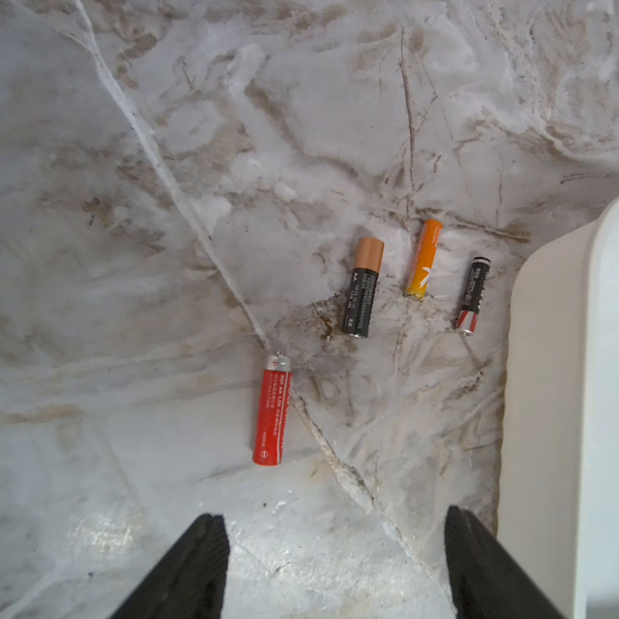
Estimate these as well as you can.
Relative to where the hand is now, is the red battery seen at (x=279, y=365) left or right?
Left.

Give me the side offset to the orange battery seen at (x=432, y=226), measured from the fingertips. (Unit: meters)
Right 0.053 m.

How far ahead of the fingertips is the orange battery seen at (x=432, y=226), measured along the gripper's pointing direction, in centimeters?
About 14.2 cm.

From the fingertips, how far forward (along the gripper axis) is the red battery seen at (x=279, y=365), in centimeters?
About 8.6 cm.

